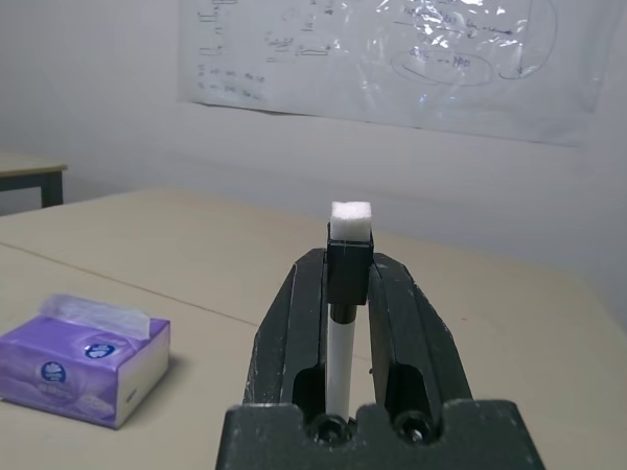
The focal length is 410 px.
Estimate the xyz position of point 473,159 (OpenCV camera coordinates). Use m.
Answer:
(0.545, -0.259, 1.411)

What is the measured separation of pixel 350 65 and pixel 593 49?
74.6 centimetres

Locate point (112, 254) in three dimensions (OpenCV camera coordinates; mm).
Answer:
(-361, 34, 726)

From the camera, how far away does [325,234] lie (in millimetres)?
1036

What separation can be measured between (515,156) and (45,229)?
1355 mm

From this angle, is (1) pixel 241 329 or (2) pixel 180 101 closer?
(1) pixel 241 329

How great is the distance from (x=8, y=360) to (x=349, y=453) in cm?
40.2

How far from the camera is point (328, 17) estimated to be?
4.800 ft

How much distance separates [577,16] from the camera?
123.7 centimetres

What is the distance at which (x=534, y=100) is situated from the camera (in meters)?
1.318

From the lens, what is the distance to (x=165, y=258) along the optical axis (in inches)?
29.21

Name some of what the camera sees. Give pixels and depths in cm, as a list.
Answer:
- white marker (343, 325): 13.3 cm

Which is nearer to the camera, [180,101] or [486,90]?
[486,90]

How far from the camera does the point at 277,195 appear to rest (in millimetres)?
1675

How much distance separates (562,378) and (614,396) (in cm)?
5.5

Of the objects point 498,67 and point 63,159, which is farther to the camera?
point 63,159

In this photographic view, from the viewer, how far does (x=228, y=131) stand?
1684 millimetres

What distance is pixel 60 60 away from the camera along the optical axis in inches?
73.99
